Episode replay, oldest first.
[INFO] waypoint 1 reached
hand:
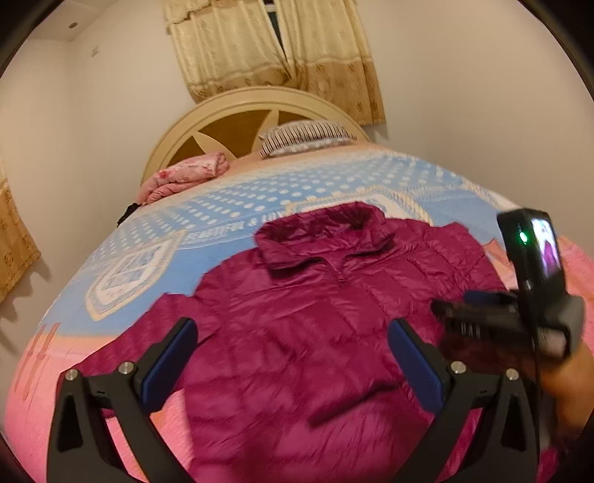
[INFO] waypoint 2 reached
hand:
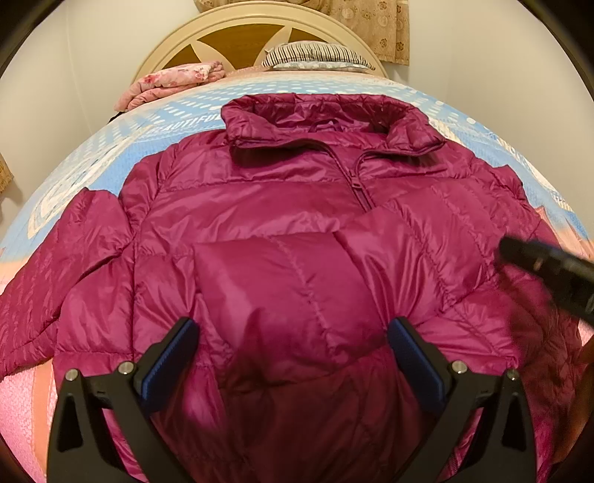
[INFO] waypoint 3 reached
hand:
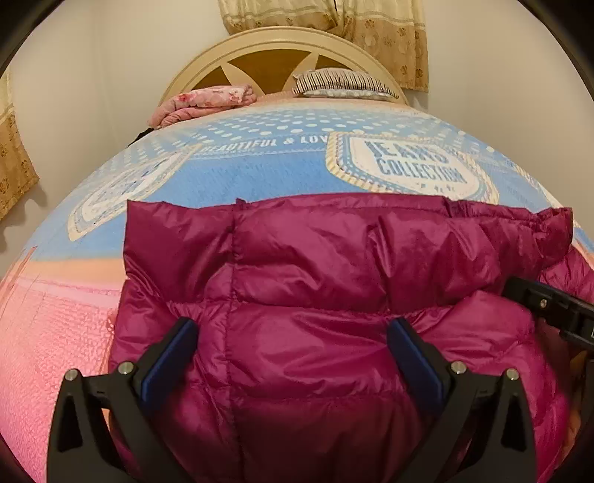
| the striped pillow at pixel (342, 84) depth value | 102 centimetres. |
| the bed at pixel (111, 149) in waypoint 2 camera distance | 35 centimetres. |
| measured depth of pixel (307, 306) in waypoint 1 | 28 centimetres. |
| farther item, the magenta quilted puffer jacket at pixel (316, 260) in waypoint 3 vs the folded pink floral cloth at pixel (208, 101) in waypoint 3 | The folded pink floral cloth. |
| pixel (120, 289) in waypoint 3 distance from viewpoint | 17 centimetres. |
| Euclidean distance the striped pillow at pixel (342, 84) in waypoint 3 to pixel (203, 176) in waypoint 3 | 118 centimetres. |
